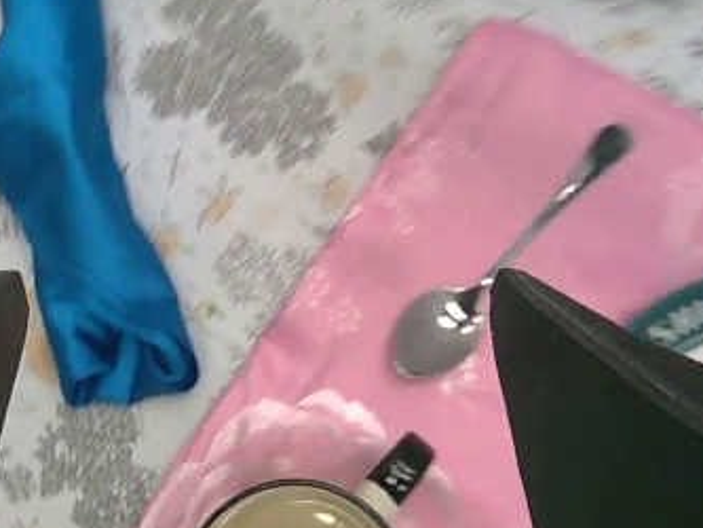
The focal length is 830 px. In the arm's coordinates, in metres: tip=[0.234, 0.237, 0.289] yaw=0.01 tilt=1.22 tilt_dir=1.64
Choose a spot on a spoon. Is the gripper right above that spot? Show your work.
Spoon: at (438, 332)
Spot straight below the gripper: (344, 408)
Error right in the picture ≈ 0.046 m
Error up in the picture ≈ 0.035 m
Picture right, in the arm's axes = (cos(yaw), sin(yaw)) = (cos(0.01), sin(0.01)) = (1.000, 0.010)
Picture up, in the arm's axes = (-sin(yaw), cos(yaw)) = (-0.010, 1.000)
Move = error right * picture right + error up * picture up = 0.046 * (1.000, 0.010) + 0.035 * (-0.010, 1.000) = (0.046, 0.035) m
Target = tip + move = (0.234, 0.237) + (0.046, 0.035) = (0.280, 0.272) m
Distance to move = sqrt(0.046^2 + 0.035^2) = 0.058 m
Lined up (within 0.02 m)? 0.058 >= 0.02, so no
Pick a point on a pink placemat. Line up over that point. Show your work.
Pink placemat: at (695, 205)
Spot straight below the gripper: (344, 408)
Error right in the picture ≈ 0.175 m
Error up in the picture ≈ 0.094 m
Picture right, in the arm's axes = (cos(yaw), sin(yaw)) = (cos(0.01), sin(0.01)) = (1.000, 0.010)
Picture up, in the arm's axes = (-sin(yaw), cos(yaw)) = (-0.010, 1.000)
Move = error right * picture right + error up * picture up = 0.175 * (1.000, 0.010) + 0.094 * (-0.010, 1.000) = (0.174, 0.096) m
Target = tip + move = (0.234, 0.237) + (0.174, 0.096) = (0.408, 0.333) m
Distance to move = sqrt(0.174^2 + 0.096^2) = 0.199 m
Lined up already (within 0.02 m)? 0.199 >= 0.02, so no
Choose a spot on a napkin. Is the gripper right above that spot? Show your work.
Napkin: at (39, 110)
Spot straight below the gripper: (344, 408)
Error right in the picture ≈ -0.150 m
Error up in the picture ≈ 0.146 m
Picture right, in the arm's axes = (cos(yaw), sin(yaw)) = (cos(0.01), sin(0.01)) = (1.000, 0.010)
Picture up, in the arm's axes = (-sin(yaw), cos(yaw)) = (-0.010, 1.000)
Move = error right * picture right + error up * picture up = -0.150 * (1.000, 0.010) + 0.146 * (-0.010, 1.000) = (-0.151, 0.144) m
Target = tip + move = (0.234, 0.237) + (-0.151, 0.144) = (0.083, 0.381) m
Distance to move = sqrt((-0.151)^2 + 0.144^2) = 0.209 m
Lined up (within 0.02 m)? 0.209 >= 0.02, so no
